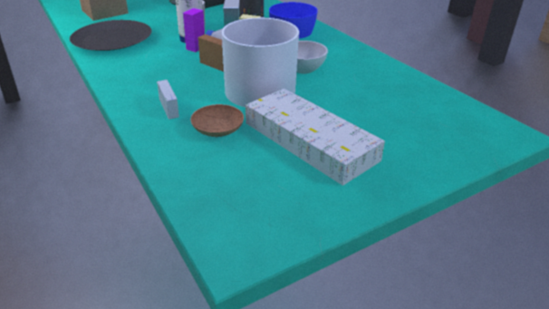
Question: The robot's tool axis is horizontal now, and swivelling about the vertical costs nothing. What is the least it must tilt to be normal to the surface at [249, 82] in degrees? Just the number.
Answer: 1

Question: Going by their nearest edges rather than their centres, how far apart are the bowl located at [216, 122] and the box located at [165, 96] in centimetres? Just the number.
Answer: 3.3

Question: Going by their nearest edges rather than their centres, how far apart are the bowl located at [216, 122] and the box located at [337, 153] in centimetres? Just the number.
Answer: 0.5

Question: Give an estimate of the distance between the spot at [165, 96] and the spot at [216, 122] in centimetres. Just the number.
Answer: 9.5

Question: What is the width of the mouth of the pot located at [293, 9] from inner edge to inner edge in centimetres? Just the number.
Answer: 10.7

